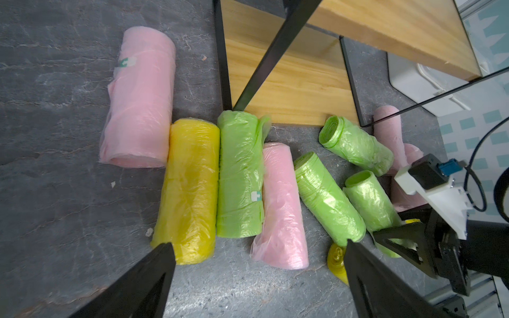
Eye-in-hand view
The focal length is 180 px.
- If this image were shown on a transparent display and viewed from its back, is the lime green roll seen at [244, 131] to the left or right of the pale pink roll seen at [135, 138]?
A. left B. right
- A.
- In the image, which direction should the lime green roll seen at [244, 131] be nudged to increase its distance from the pale pink roll seen at [135, 138], right or left?
A. right B. left
- A.
- A curtain is raised over the photo from its bottom edge. Which of the pale pink roll seen at [135, 138] or the yellow roll seen at [188, 208] gets covered first?
A. the pale pink roll B. the yellow roll
- B.
